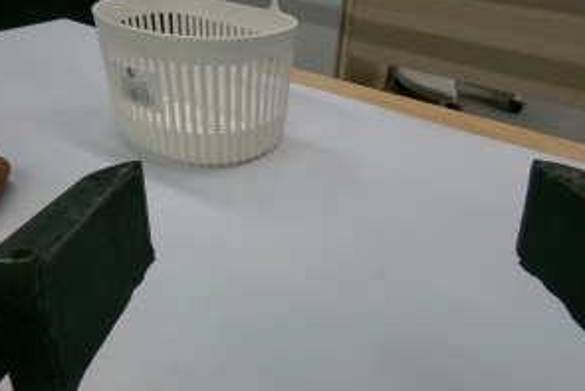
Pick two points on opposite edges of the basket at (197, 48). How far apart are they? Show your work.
Actual size ≈ 14.0 cm
Opposite edges: (107, 77), (294, 30)
Size in pixels = sqrt((294 - 107)^2 + (77 - 30)^2) = 193 px
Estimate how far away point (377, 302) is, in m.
0.22
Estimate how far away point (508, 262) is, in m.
0.26
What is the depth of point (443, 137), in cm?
39.4
